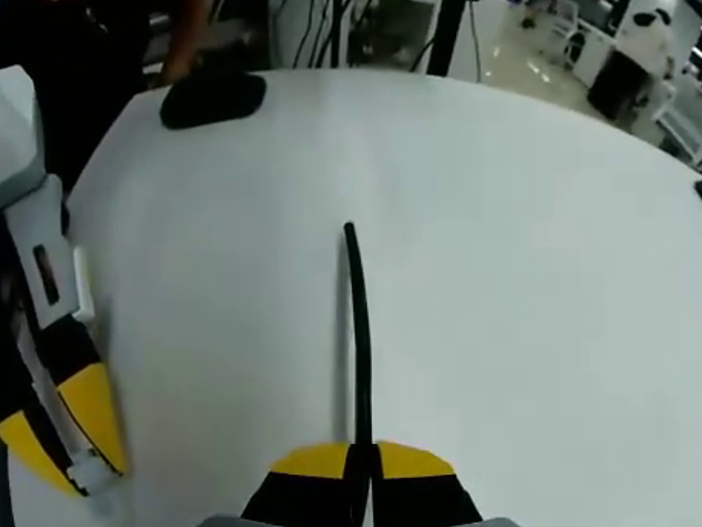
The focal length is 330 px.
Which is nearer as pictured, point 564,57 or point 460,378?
point 460,378

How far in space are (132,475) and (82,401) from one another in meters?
0.051

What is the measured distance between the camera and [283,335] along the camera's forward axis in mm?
152

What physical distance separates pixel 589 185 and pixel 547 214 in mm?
98

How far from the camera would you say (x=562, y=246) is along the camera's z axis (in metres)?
0.202

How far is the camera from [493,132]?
27.0 cm

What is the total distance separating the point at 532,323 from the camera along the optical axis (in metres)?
0.166

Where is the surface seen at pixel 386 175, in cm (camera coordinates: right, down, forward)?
(2.4, -6.1, 21.8)

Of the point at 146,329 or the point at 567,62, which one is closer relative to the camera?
the point at 146,329

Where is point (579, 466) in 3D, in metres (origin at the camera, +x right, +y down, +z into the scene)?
(0.128, 0.110, 0.120)

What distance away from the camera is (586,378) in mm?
149

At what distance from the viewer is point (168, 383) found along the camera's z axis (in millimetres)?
133

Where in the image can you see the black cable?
(361, 324)

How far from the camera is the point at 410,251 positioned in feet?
0.609

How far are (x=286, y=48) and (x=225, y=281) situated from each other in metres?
1.575

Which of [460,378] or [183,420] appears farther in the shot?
[460,378]

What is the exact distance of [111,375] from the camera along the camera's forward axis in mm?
129

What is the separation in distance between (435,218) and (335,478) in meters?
0.165
